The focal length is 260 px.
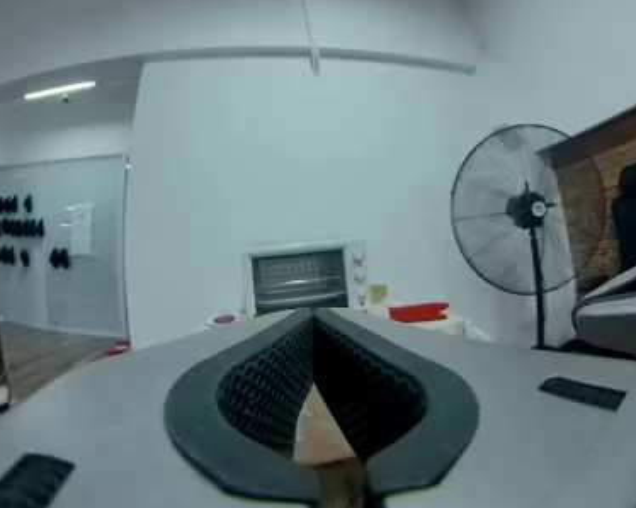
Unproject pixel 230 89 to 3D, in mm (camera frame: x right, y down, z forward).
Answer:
(-474, -861, 1131)

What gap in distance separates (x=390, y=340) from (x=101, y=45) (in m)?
1.949

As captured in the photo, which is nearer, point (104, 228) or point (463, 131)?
point (463, 131)

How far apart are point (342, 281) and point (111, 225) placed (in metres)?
2.969

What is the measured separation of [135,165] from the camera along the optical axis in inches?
41.69

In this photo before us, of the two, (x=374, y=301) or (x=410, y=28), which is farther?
(x=410, y=28)

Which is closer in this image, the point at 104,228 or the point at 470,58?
the point at 470,58

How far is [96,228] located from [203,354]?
3.529 m

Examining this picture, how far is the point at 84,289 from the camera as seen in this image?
8.198 feet

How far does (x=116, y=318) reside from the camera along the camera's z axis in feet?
8.607

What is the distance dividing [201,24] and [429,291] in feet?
6.653

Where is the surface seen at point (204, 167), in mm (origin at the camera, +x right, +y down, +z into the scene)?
(-557, -405, 1137)

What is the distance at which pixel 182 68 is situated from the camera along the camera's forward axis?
3.486 ft

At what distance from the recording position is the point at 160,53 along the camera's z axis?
0.992 meters

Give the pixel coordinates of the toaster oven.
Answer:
(303, 279)

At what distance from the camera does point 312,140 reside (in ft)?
4.078

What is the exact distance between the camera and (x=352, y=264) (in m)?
0.905

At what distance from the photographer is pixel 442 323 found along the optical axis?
0.728m
